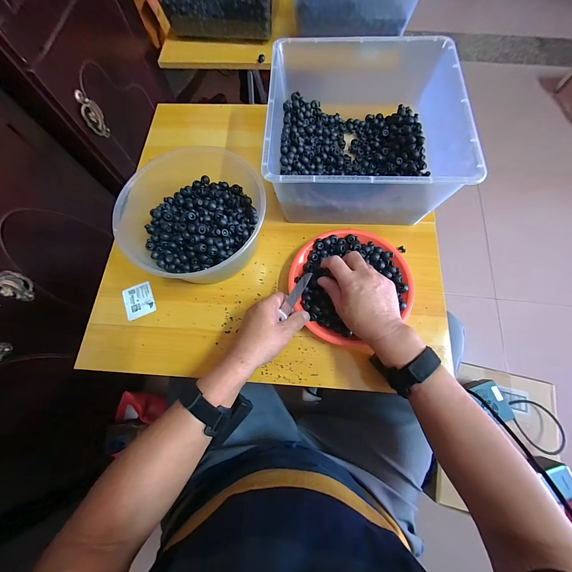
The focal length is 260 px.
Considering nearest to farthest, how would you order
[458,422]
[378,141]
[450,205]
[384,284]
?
1. [458,422]
2. [384,284]
3. [378,141]
4. [450,205]

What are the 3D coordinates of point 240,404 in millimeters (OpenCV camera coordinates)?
(-65, 169, 373)

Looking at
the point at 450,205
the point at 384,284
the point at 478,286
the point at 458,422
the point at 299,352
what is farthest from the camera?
the point at 450,205

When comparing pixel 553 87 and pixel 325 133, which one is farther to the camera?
pixel 553 87

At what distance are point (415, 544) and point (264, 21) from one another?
41.27 inches

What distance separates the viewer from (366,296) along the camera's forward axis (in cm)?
34.8

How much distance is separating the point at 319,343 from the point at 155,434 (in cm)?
25.0

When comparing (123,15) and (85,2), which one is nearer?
(85,2)

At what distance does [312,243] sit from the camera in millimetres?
447

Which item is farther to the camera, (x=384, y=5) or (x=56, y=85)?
(x=384, y=5)

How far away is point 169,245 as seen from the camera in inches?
16.87

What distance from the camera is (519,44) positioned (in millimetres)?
1169

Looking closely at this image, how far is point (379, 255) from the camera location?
42.7cm

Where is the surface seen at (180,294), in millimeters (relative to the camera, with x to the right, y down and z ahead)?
(-185, 14, 457)

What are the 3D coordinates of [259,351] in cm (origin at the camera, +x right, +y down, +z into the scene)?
(-3.5, 8.6, 34.2)

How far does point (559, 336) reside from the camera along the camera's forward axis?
1.01 metres

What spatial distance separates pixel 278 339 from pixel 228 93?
125.0cm

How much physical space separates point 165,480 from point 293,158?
1.652ft

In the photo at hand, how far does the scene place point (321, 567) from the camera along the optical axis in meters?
0.23

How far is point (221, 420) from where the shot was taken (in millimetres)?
330

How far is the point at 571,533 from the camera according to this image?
22.3 centimetres

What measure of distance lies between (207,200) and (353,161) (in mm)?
295

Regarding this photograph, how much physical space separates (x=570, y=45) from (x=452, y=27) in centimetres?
62.1
